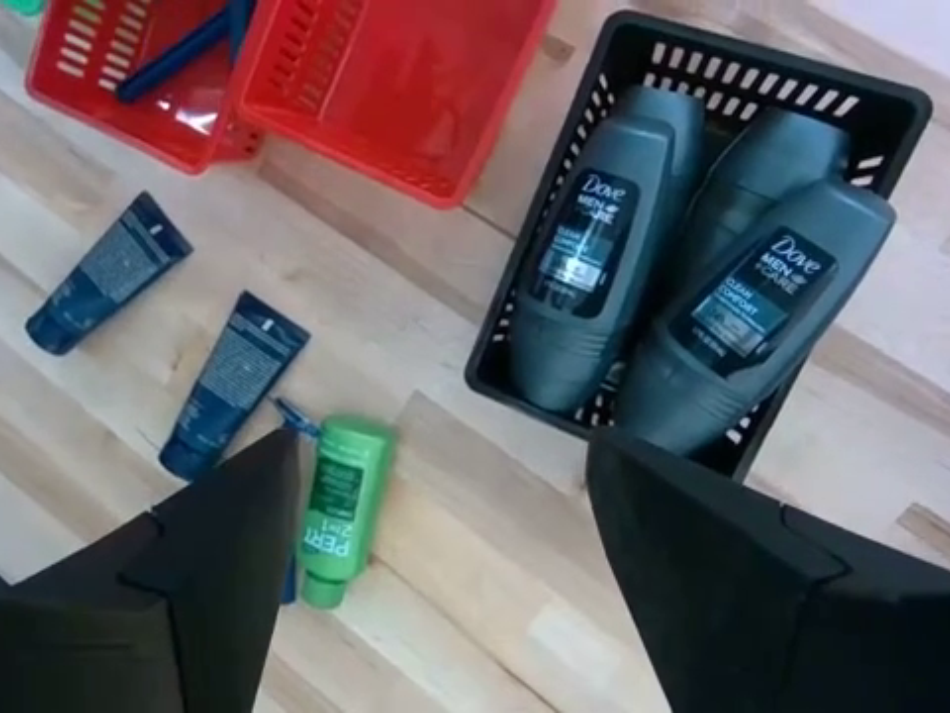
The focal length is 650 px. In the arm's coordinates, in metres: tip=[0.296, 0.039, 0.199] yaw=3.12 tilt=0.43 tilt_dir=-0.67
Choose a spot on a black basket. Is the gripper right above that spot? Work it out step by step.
Black basket: at (495, 373)
Where the gripper would land: (557, 366)
Gap right in the picture ~ -0.027 m
Gap up in the picture ~ -0.006 m
Picture right, in the arm's axes = (cos(yaw), sin(yaw)) = (cos(3.12), sin(3.12)) = (-1.000, 0.022)
Picture up, in the arm's axes = (-sin(yaw), cos(yaw)) = (-0.022, -1.000)
Move = gap right * picture right + gap up * picture up = -0.027 * (-1.000, 0.022) + (-0.006) * (-0.022, -1.000) = (0.027, 0.005) m
New position = tip + move = (0.296, 0.039) + (0.027, 0.005) = (0.323, 0.044) m
Length of the move = sqrt(0.027**2 + 0.005**2) = 0.027 m
Lined up (within 0.02 m)? 0.027 >= 0.02, so no
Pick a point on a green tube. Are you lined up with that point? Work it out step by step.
Green tube: at (341, 508)
Where the gripper would land: (557, 366)
Gap right in the picture ~ -0.105 m
Gap up in the picture ~ -0.079 m
Picture right, in the arm's axes = (cos(yaw), sin(yaw)) = (cos(3.12), sin(3.12)) = (-1.000, 0.022)
Picture up, in the arm's axes = (-sin(yaw), cos(yaw)) = (-0.022, -1.000)
Move = gap right * picture right + gap up * picture up = -0.105 * (-1.000, 0.022) + (-0.079) * (-0.022, -1.000) = (0.107, 0.077) m
New position = tip + move = (0.296, 0.039) + (0.107, 0.077) = (0.403, 0.116) m
Length of the move = sqrt(0.107**2 + 0.077**2) = 0.132 m
Lined up (within 0.02 m)? 0.132 >= 0.02, so no
